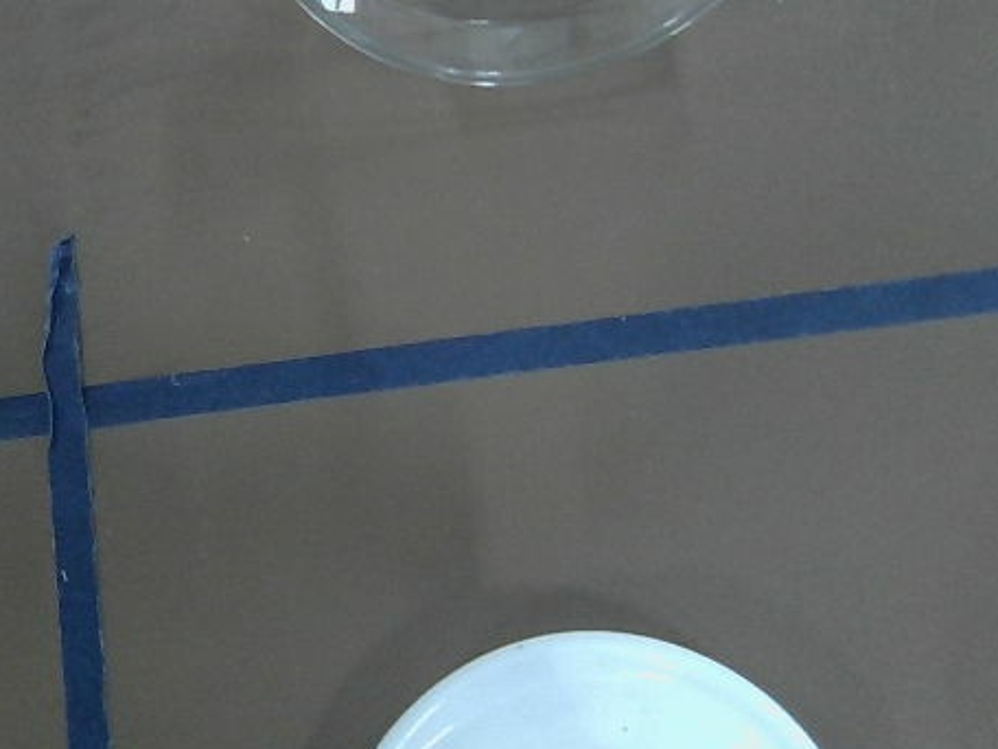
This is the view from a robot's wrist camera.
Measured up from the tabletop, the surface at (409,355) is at 0mm.
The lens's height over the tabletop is 214mm.
